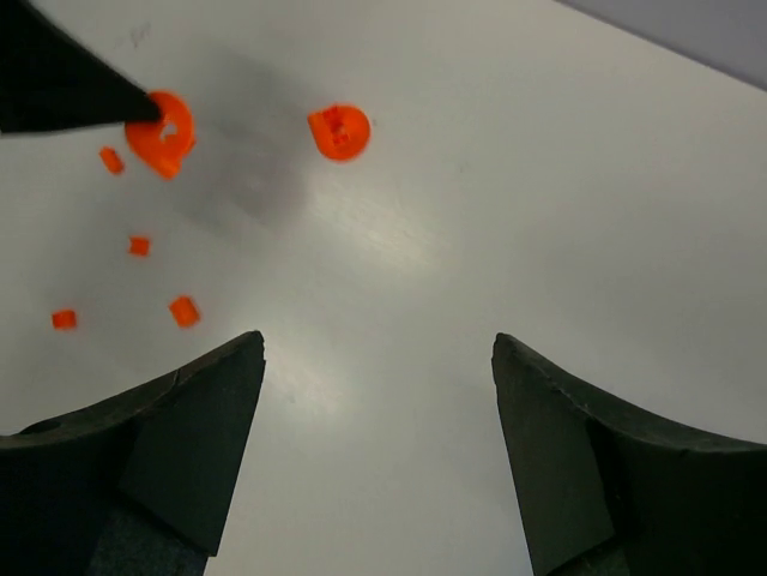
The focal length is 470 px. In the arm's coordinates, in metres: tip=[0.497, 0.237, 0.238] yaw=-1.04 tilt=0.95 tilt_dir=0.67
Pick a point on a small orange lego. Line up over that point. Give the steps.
Small orange lego: at (185, 311)
Going straight down, the gripper lands at: (445, 325)
Offset right in the picture ≈ -0.223 m
Offset up in the picture ≈ 0.011 m
Picture right, in the arm's axes = (cos(yaw), sin(yaw)) = (cos(-1.04), sin(-1.04)) = (0.506, -0.862)
Picture up, in the arm's axes = (-sin(yaw), cos(yaw)) = (0.862, 0.506)
Move = offset right × picture right + offset up × picture up = -0.223 × (0.506, -0.862) + 0.011 × (0.862, 0.506) = (-0.103, 0.198) m
Target = tip + move = (0.497, 0.237) + (-0.103, 0.198) = (0.394, 0.435) m
Length of the move = √((-0.103)² + 0.198²) = 0.223 m
Already lined up (within 0.02 m)? 0.223 ≥ 0.02, so no
